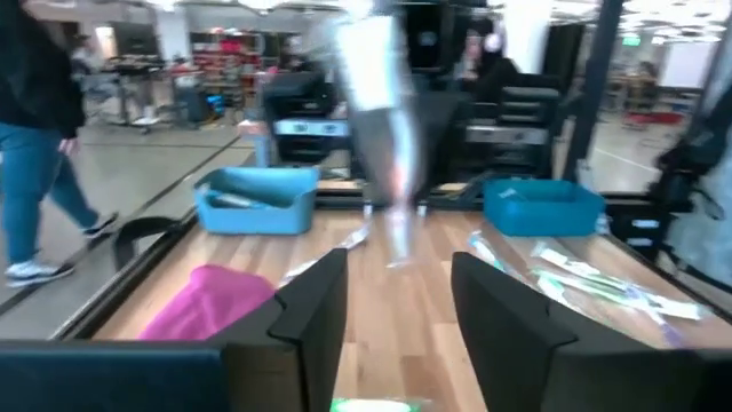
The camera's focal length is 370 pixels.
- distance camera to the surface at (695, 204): 0.77m.
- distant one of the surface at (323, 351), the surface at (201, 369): The surface at (323, 351).
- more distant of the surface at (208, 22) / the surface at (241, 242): The surface at (208, 22).
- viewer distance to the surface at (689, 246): 2.05m.
